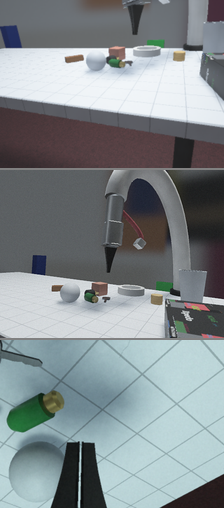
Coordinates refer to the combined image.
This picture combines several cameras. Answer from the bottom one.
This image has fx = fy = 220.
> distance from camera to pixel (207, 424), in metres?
0.243 metres
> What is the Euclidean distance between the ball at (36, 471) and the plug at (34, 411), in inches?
2.1 inches
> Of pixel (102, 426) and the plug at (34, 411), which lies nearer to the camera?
The plug at (34, 411)
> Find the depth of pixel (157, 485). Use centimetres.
30.6 centimetres
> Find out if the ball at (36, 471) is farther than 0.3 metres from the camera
No
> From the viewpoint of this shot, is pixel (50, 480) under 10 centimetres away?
No
